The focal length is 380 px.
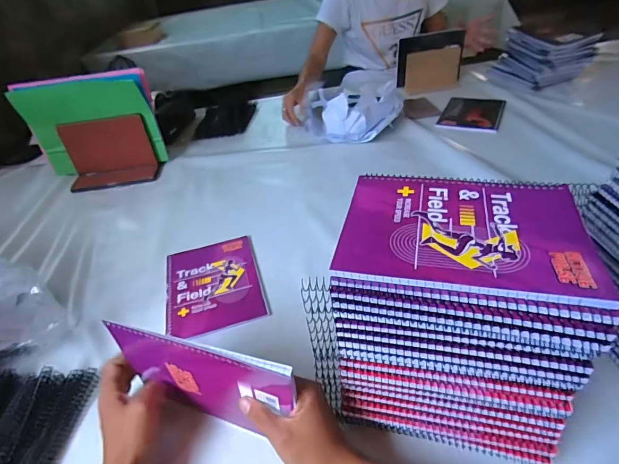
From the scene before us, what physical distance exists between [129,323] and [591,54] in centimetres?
143.6

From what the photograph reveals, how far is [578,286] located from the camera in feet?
0.86

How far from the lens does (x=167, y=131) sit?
107.0cm

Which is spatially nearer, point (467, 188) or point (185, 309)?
point (467, 188)

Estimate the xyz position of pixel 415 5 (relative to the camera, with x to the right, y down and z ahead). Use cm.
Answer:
(36.4, -77.5, 128.5)

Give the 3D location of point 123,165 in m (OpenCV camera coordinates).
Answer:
(-0.465, -0.167, 0.938)

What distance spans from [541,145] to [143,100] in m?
0.89

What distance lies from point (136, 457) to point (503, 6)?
2726 millimetres

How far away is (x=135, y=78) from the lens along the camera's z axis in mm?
821

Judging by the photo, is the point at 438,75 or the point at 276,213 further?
the point at 438,75

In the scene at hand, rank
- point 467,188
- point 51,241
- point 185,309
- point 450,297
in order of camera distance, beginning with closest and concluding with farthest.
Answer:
point 450,297 → point 467,188 → point 185,309 → point 51,241

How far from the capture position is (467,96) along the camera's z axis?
109.5 centimetres

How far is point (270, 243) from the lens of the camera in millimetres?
696

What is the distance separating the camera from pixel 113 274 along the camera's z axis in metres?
0.67

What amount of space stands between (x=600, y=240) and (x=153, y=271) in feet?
2.19

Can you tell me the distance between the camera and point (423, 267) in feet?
0.96

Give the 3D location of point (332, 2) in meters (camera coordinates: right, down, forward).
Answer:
(0.078, -0.775, 1.267)

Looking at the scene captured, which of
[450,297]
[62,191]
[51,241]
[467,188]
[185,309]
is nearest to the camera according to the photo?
[450,297]

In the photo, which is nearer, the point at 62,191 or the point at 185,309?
the point at 185,309

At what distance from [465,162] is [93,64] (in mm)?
2100

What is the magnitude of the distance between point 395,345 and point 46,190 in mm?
923

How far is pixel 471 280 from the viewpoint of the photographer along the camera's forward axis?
0.28 metres

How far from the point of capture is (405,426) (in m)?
0.38
